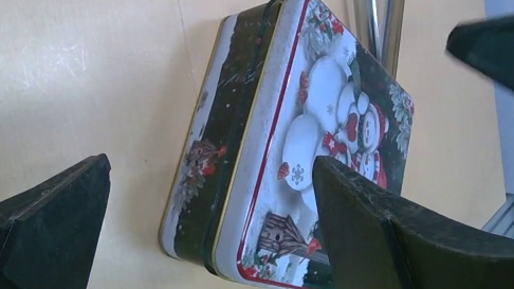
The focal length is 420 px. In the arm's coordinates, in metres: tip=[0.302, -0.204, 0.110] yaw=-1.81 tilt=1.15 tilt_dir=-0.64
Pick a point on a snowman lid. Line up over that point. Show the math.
Snowman lid: at (327, 130)
Where the gripper would land: (100, 165)
Offset right in the image ≈ 0.114 m
Offset up in the image ≈ 0.019 m
Image right, in the arm's axes = (cos(yaw), sin(yaw)) = (cos(-1.81), sin(-1.81)) = (-0.237, -0.972)
Image up, in the arm's axes = (-sin(yaw), cos(yaw)) = (0.972, -0.237)
Move = offset right · image right + offset up · image up = 0.114 · (-0.237, -0.972) + 0.019 · (0.972, -0.237) = (-0.009, -0.115) m
Target = tip + move = (0.302, -0.204) + (-0.009, -0.115) = (0.293, -0.319) m
Length of the move = √((-0.009)² + (-0.115)²) = 0.115 m
Lined up already (within 0.02 m)? 0.115 ≥ 0.02, so no
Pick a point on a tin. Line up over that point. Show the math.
Tin: at (213, 172)
Where the gripper would land: (100, 165)
Offset right in the image ≈ 0.050 m
Offset up in the image ≈ -0.004 m
Image right, in the arm's axes = (cos(yaw), sin(yaw)) = (cos(-1.81), sin(-1.81)) = (-0.237, -0.972)
Image up, in the arm's axes = (-sin(yaw), cos(yaw)) = (0.972, -0.237)
Move = offset right · image right + offset up · image up = 0.050 · (-0.237, -0.972) + (-0.004) · (0.972, -0.237) = (-0.016, -0.048) m
Target = tip + move = (0.302, -0.204) + (-0.016, -0.048) = (0.286, -0.252) m
Length of the move = √((-0.016)² + (-0.048)²) = 0.051 m
Lined up already (within 0.02 m)? 0.051 ≥ 0.02, so no
